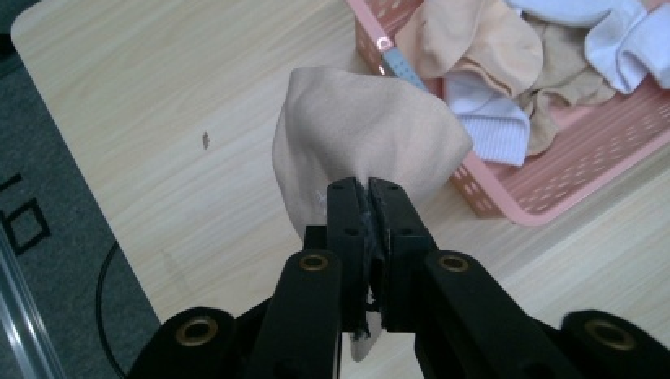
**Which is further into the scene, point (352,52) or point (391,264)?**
Of point (352,52) and point (391,264), the more distant from the viewpoint is point (352,52).

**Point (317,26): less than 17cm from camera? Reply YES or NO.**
NO.

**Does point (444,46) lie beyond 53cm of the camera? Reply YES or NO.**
NO.

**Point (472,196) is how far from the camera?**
In this image, the depth of point (472,196) is roughly 27.6cm.

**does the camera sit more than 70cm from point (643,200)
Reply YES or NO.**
NO.

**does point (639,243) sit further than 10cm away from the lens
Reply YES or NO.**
YES.

